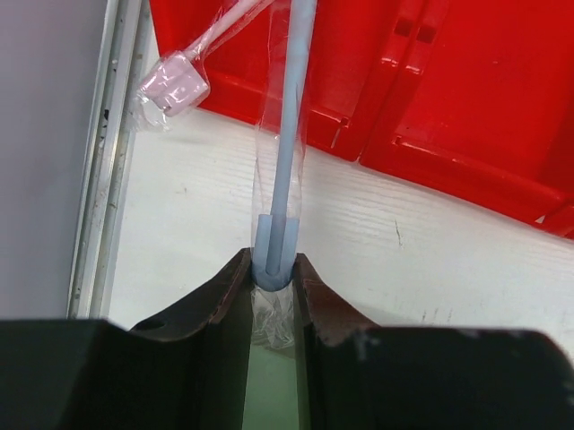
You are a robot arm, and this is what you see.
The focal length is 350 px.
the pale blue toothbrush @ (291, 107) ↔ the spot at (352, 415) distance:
12.0 cm.
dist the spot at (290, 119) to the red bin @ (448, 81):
14.1 cm.
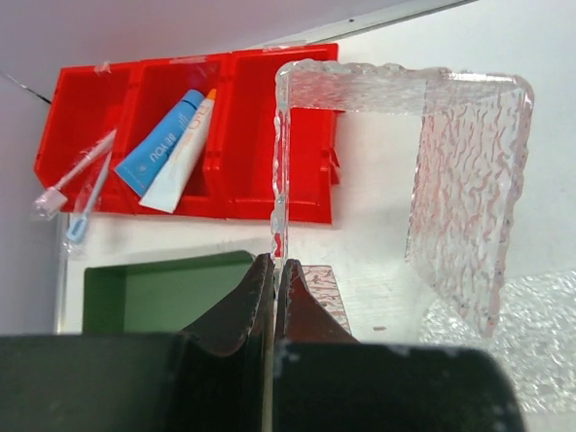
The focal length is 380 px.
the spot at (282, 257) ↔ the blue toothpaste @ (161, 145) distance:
36.0 cm.
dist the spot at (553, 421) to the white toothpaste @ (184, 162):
43.5 cm.
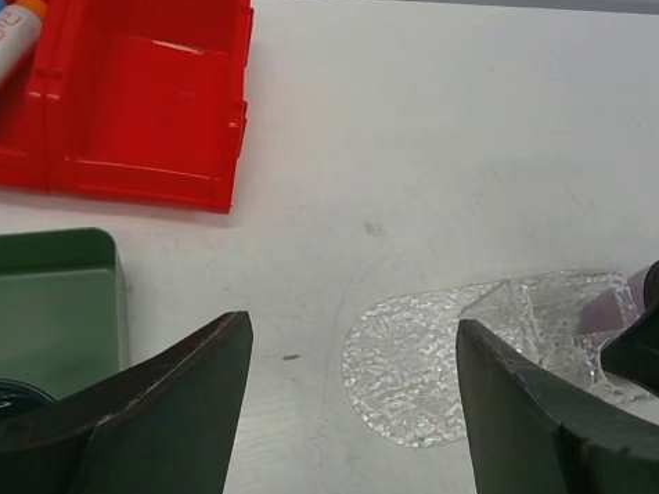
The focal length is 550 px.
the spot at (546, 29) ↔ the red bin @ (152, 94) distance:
44.0 cm.
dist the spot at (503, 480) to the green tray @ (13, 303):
36.6 cm.
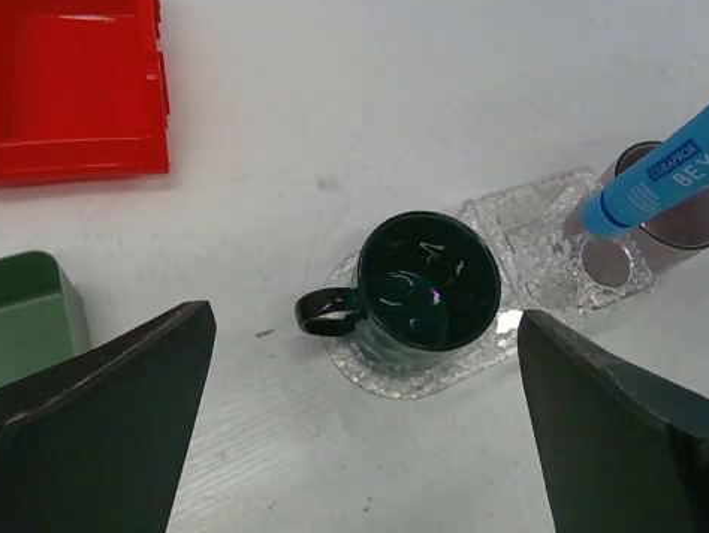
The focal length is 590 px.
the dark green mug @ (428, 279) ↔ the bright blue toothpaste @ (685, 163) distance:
18.2 cm.
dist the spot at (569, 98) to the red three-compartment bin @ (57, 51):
44.3 cm.
